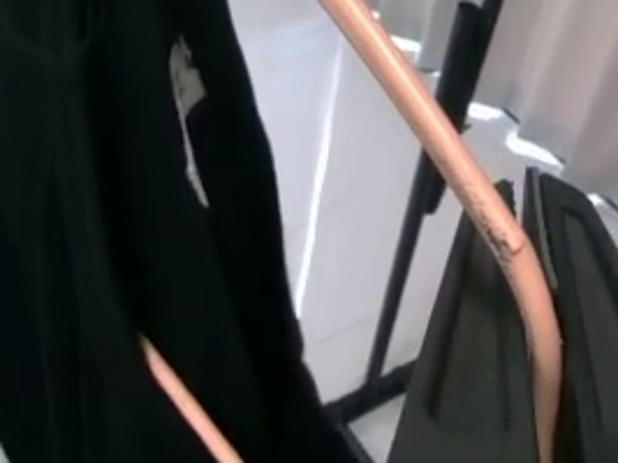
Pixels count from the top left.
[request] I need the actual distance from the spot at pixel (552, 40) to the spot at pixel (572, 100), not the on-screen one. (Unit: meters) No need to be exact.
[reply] I get 0.14 m.
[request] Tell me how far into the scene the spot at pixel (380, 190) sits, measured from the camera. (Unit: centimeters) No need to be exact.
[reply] Roughly 165 cm.
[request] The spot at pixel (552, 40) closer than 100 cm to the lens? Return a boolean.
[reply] False
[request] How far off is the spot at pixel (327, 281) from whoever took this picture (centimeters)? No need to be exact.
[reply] Somewhere near 146 cm.
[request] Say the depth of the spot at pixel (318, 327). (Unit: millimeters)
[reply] Estimated at 1383 mm.
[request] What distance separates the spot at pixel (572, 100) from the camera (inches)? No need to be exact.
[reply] Close to 62 in.
